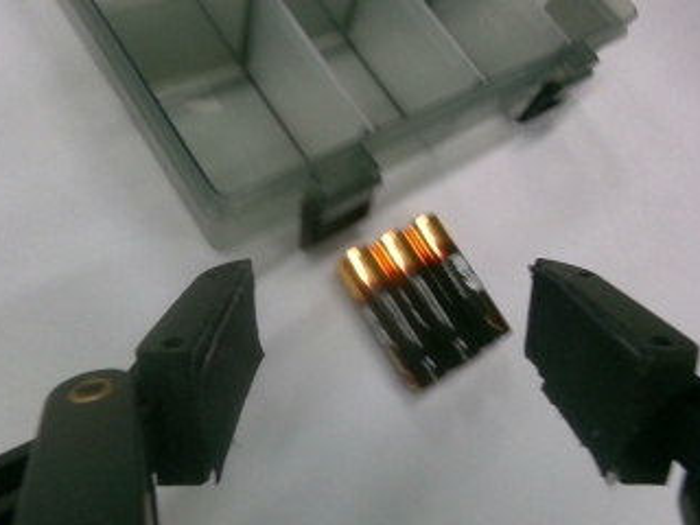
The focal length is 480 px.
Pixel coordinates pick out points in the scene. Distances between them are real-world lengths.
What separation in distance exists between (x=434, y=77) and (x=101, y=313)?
0.14 meters

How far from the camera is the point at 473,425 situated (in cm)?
15.9

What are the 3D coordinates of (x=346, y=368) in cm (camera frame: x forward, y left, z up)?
(15.3, 0.1, -3.4)

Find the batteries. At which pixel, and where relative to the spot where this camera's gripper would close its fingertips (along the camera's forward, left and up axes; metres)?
(418, 298), offset (0.041, -0.014, -0.004)

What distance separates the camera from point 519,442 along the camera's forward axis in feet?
0.53

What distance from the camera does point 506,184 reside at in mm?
200

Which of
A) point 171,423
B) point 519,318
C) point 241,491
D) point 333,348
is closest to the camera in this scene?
point 171,423

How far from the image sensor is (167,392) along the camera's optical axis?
0.06m

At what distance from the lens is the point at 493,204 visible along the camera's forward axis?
0.19 m

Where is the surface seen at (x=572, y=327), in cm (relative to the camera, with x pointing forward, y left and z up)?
(8.3, -3.9, -1.1)

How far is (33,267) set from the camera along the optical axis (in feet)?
0.44

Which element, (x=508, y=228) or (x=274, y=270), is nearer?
(x=274, y=270)

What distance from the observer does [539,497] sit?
0.516ft

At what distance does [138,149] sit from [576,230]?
0.572 ft

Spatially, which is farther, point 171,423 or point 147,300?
point 147,300

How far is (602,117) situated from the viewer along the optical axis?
9.18 inches

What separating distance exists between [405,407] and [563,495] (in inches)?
2.48

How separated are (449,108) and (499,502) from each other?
12.8cm
